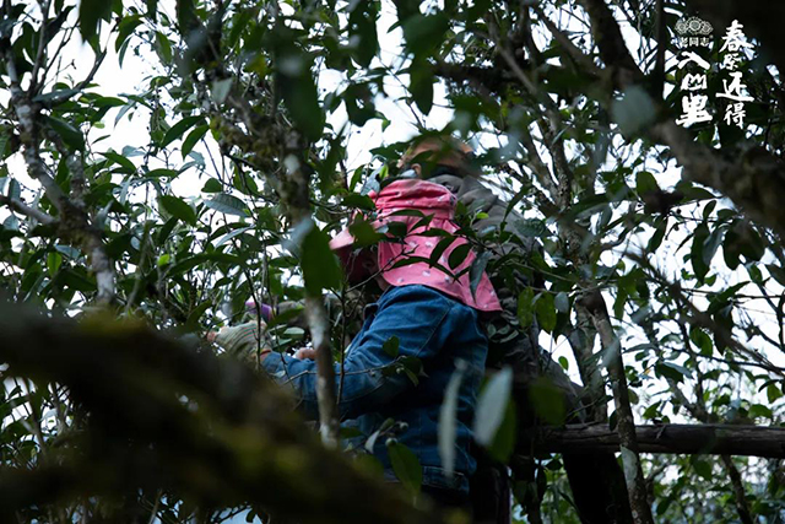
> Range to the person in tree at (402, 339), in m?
3.082
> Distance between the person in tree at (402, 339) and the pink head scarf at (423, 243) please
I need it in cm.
33.8
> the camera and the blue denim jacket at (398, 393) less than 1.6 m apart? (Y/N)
N.
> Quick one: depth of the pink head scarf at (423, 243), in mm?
3327
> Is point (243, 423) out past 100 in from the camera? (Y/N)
N.
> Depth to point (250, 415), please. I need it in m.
1.472
